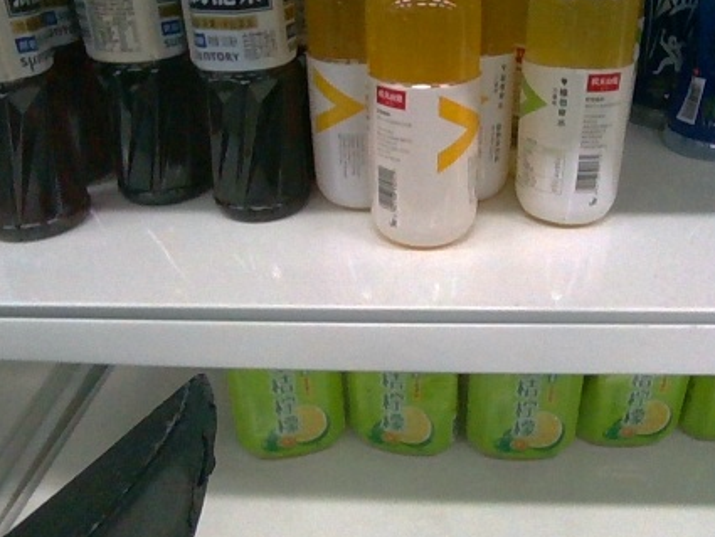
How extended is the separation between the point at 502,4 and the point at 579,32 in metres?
0.053

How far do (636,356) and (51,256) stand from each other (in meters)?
0.345

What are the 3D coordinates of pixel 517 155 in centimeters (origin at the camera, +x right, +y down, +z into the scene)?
(10.3, -7.2, 42.2)

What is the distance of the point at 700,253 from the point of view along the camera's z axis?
38.7cm

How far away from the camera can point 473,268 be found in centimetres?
38.5

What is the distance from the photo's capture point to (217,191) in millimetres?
445

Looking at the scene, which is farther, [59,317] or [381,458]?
[381,458]

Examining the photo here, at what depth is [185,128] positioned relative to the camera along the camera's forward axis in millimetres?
456

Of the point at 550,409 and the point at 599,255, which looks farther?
the point at 550,409

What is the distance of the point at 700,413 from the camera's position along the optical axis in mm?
561

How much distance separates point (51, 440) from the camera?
675 mm

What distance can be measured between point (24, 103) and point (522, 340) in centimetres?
31.2

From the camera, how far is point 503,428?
0.568m

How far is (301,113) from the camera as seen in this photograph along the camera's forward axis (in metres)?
0.430

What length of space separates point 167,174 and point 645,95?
0.399 metres

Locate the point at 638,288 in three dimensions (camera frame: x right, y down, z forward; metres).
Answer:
(0.156, 0.012, 0.359)

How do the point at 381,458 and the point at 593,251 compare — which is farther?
the point at 381,458

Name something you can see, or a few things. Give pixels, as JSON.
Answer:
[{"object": "white shelf", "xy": [418, 310]}]
